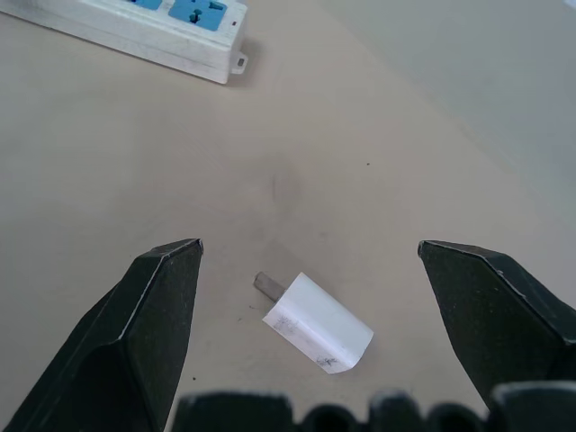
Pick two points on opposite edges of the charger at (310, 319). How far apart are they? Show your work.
True size ≈ 6.9 cm
Edge pixels: (257, 275), (359, 360)
Apparent size = √((359 − 257)² + (360 − 275)²) = 133 px
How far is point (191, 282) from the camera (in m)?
0.094
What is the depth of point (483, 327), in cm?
7.4
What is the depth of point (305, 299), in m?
0.167
